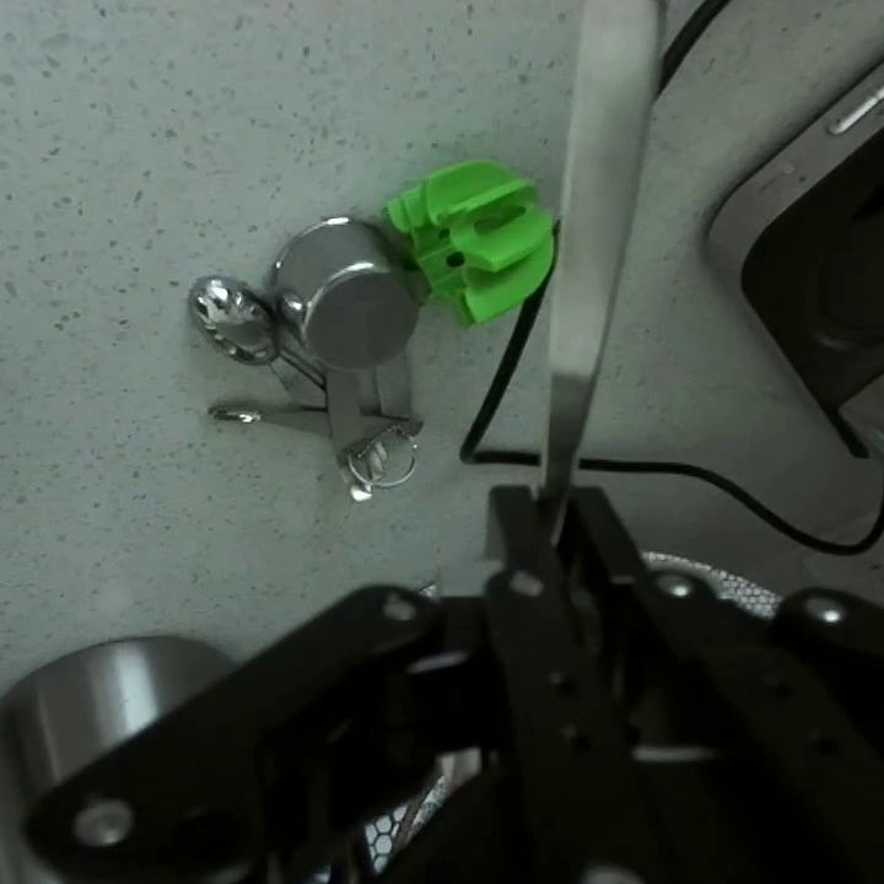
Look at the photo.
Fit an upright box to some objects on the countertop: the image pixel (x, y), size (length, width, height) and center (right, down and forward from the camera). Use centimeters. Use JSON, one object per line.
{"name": "green plastic clip", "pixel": [478, 231], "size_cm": [4.9, 4.0, 5.6], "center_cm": [1.0, -8.2, 33.2]}

